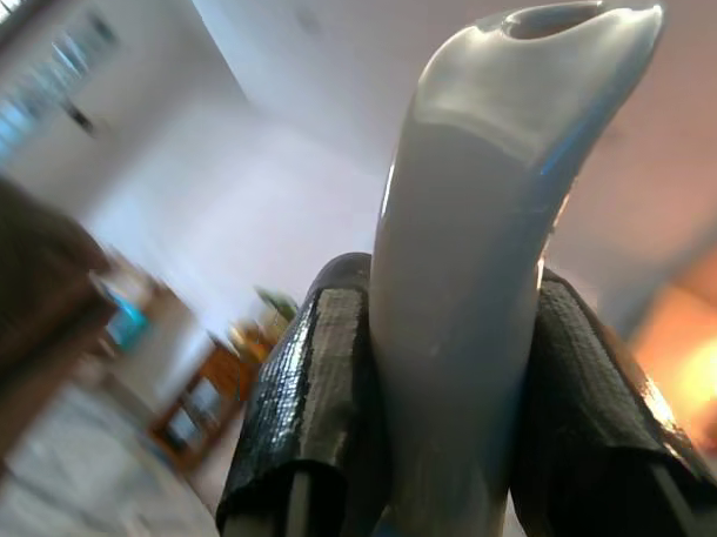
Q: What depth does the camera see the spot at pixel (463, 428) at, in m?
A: 0.063 m.
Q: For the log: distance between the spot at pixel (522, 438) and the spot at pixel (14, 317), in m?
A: 0.964 m.
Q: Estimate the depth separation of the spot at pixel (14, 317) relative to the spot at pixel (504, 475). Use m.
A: 0.741 m.
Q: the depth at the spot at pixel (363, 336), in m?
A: 0.063 m.
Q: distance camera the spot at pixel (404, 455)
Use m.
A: 0.066 m.
